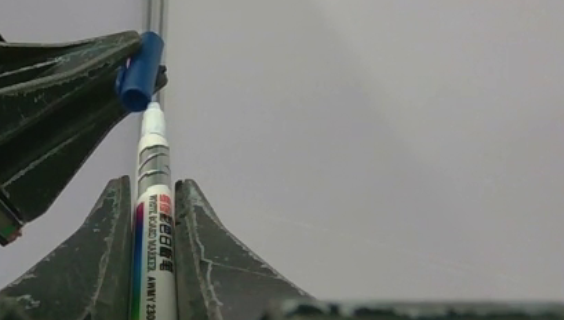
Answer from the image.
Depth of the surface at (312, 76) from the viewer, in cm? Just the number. 84.1
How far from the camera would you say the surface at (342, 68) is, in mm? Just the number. 819
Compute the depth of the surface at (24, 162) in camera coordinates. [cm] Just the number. 21.7
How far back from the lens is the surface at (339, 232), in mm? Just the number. 853
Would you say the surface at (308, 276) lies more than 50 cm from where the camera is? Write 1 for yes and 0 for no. 1
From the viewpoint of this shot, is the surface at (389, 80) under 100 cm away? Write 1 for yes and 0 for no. 1
